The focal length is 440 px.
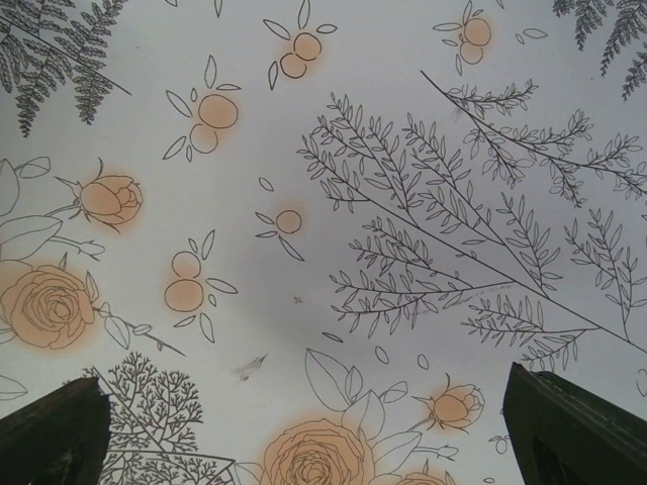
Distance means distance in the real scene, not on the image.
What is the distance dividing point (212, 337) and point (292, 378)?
3.1 centimetres

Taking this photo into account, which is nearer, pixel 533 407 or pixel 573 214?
pixel 533 407

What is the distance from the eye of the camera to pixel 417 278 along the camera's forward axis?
15.5 centimetres

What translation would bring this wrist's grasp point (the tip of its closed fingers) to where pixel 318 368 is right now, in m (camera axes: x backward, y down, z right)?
(-0.055, 0.009, 0.000)

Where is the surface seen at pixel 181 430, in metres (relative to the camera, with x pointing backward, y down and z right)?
(-0.143, 0.063, -0.048)

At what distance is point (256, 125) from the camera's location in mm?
144

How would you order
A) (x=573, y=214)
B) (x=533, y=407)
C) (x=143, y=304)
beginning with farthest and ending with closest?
(x=573, y=214) > (x=143, y=304) > (x=533, y=407)

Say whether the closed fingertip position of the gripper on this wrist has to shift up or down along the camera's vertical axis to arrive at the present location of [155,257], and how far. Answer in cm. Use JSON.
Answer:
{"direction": "up", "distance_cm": 3.0}

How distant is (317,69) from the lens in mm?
147

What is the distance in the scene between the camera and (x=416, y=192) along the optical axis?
0.504 ft

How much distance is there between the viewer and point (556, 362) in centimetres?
16.5

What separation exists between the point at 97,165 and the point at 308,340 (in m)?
0.090

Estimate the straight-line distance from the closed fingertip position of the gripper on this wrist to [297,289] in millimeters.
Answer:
57

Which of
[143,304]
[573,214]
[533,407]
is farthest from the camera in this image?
[573,214]

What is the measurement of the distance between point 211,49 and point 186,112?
23 mm

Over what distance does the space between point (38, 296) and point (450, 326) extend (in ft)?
0.457

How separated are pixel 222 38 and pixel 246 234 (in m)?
0.065

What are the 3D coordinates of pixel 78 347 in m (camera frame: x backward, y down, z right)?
(-0.137, 0.034, -0.080)

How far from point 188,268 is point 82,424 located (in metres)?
0.065

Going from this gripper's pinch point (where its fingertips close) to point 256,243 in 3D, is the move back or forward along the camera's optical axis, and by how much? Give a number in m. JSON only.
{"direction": "forward", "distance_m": 0.050}

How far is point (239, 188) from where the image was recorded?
14.4 cm

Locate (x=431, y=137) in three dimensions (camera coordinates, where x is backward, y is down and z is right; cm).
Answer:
(-15.4, -3.7, 3.8)

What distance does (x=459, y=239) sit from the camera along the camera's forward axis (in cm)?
15.7

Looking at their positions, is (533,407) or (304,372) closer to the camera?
(533,407)

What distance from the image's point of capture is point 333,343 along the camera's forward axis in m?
0.151

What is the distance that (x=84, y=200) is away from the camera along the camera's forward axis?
0.446 feet
